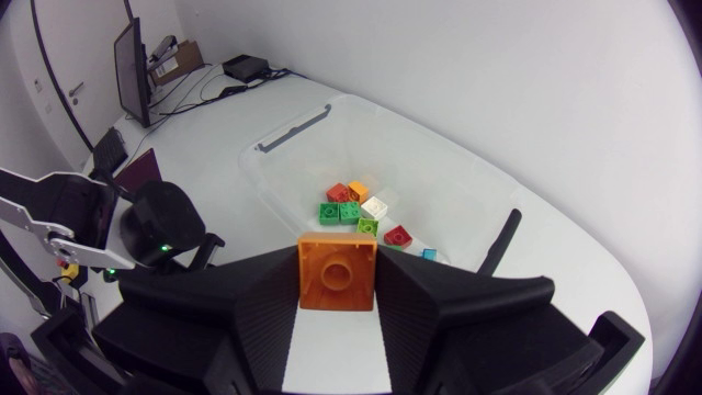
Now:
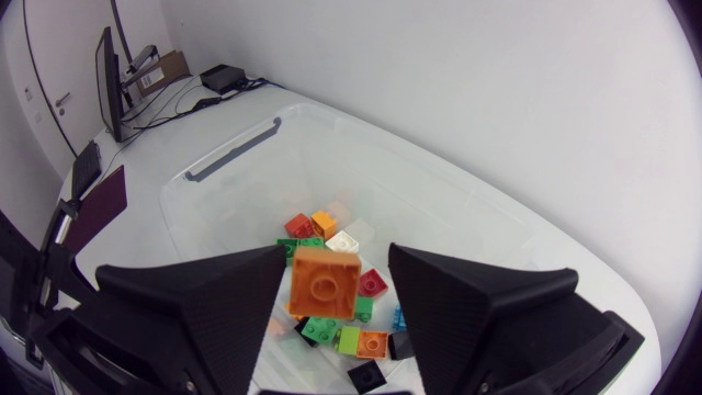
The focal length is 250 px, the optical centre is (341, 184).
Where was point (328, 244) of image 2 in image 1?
[363, 206]
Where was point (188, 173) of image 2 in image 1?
[260, 145]
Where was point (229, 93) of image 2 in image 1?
[254, 82]
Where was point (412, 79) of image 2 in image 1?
[427, 75]
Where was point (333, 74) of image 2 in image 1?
[356, 67]
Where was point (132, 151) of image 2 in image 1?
[160, 136]
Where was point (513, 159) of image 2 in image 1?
[511, 144]
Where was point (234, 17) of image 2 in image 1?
[256, 10]
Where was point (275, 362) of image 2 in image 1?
hidden
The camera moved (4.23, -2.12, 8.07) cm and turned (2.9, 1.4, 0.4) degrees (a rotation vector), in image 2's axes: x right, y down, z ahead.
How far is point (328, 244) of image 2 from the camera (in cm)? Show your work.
Same point in image 1: (363, 206)
Lens distortion: small
Corrected for the turn = (363, 206) rotated by (-2.9, -1.4, -0.4) degrees = (357, 219)
Disparity in x = 357 - 328 = 29 px
Pixels from centre = 357 - 341 = 16 px
Depth = (focal length · move right - pixels from centre · move ahead) / disparity = (250 · 4.23 - 16 · 8.07) / 29 = (1057.5 - 129.12) / 29 = 928.38 / 29 = 32.0 cm
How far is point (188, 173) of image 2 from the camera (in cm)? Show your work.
Same point in image 1: (260, 145)
Lens distortion: too large to triangulate
Estimated depth ≈ 21.5 cm
